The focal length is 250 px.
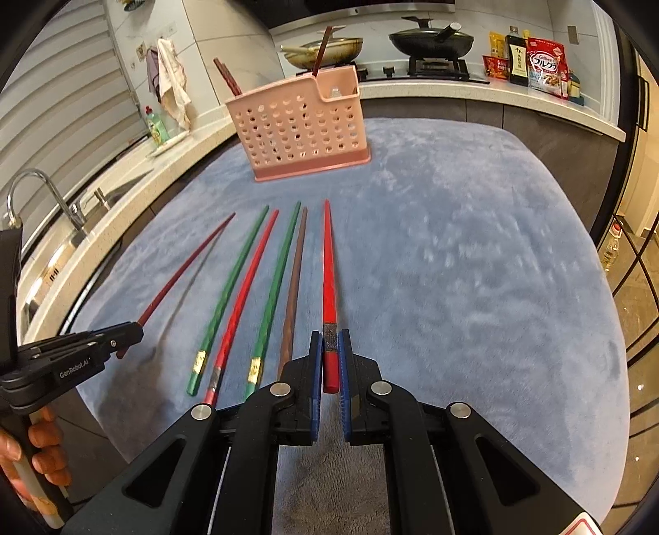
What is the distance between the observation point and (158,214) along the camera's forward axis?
1.375 feet

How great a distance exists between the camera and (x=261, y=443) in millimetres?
52

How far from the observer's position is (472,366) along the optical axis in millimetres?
144

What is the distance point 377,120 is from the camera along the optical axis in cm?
49.0

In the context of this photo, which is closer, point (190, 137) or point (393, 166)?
point (393, 166)

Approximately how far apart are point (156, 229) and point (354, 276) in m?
0.381

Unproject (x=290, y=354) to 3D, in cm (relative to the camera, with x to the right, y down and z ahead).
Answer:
(-3.0, 5.7, 17.8)

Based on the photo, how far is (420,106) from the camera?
592 mm

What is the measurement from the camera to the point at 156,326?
0.742 ft

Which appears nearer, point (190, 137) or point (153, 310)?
point (153, 310)

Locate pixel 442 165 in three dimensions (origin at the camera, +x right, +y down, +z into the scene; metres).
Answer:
(0.156, -0.154, 0.308)

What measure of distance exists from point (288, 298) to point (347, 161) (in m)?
0.240

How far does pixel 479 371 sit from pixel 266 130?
37.2cm

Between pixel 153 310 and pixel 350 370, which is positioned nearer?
pixel 350 370

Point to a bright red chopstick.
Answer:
(328, 263)

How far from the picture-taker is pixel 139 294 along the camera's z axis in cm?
26.9

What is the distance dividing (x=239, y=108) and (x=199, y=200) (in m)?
0.183

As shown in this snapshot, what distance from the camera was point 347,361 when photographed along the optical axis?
0.304 ft

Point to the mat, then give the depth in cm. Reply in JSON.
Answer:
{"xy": [473, 268], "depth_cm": 19.3}
